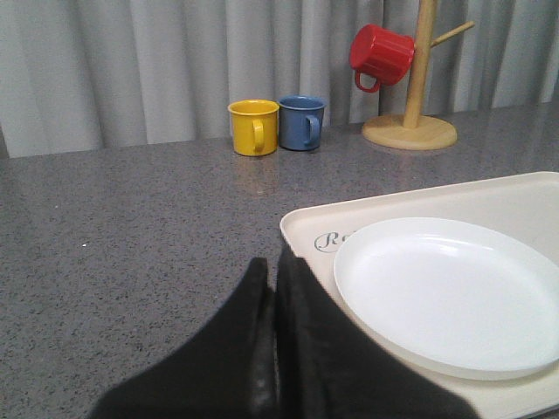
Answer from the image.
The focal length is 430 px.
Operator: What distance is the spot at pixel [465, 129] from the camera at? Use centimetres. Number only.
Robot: 72.9
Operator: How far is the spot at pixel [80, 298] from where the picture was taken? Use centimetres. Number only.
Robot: 35.6
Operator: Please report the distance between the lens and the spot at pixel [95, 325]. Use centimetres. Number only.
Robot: 32.9
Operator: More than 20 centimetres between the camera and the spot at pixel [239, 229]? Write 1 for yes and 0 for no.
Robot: 1
